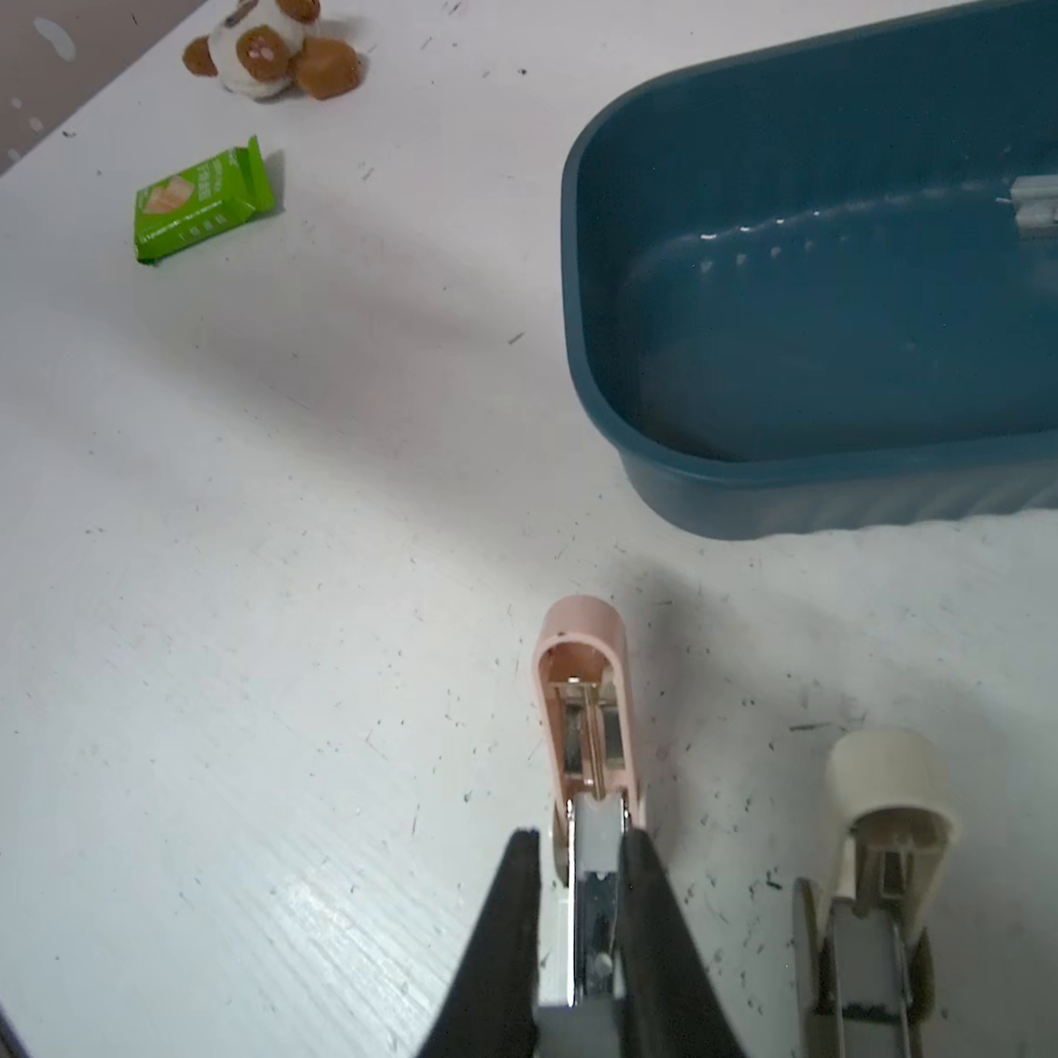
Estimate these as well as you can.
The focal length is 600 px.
(1) To end up at the short silvery bar, should the panda toy be nudged left or right?
Solution: Right.
(2) To reach the panda toy, does the pink stapler need to go left or right, judging by the image?
Solution: Left.
(3) If the green packet stays put, which way does the pink stapler go to reach it, right or left?
Solution: Left.
(4) The green packet is the goal: which vertical direction on screen gets the pink stapler there?
Solution: Up.
